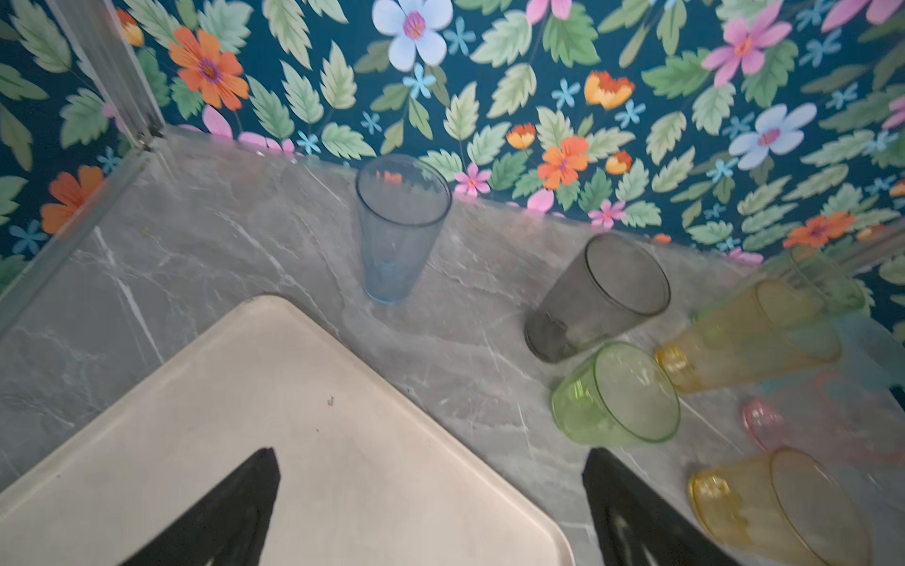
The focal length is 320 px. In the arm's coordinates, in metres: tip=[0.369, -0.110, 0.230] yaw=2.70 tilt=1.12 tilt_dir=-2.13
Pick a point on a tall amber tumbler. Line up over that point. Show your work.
Tall amber tumbler: pixel (746, 343)
Spot straight below the gripper: (370, 515)
Offset right in the picture: about 0.343 m
Offset up in the picture: about 0.124 m
Picture right, in the arm's axes = (cos(yaw), sin(yaw)) = (cos(2.70), sin(2.70)) = (-0.904, 0.427)
Picture up, in the arm's axes = (-sin(yaw), cos(yaw)) = (-0.427, -0.904)
Move = offset right * picture right + offset up * picture up = 0.343 * (-0.904, 0.427) + 0.124 * (-0.427, -0.904) = (-0.363, 0.034) m
Goal = tip + move = (0.369, -0.110) + (-0.363, 0.034) = (0.006, -0.076) m
Distance to move = sqrt((-0.363)^2 + 0.034^2) = 0.365 m
Lined up already (within 0.02 m)? 0.365 >= 0.02, so no
